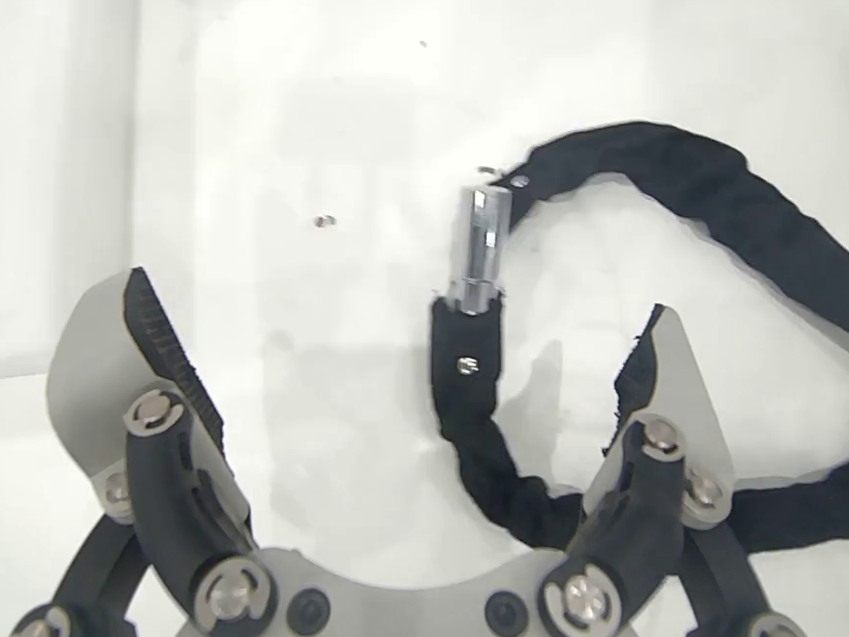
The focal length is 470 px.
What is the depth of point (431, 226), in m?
0.21
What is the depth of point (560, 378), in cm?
19.4
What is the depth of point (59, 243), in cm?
18.3
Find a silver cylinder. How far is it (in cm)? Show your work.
Pixel: (482, 239)
Edge pixels: (468, 314), (490, 184)
Apparent size = sqrt((490 - 468)^2 + (314 - 184)^2) = 132 px
Actual size ≈ 5.1 cm
Distance = focal length * actual size / apparent size = 470 * 5.1 / 132 = 18.2 cm
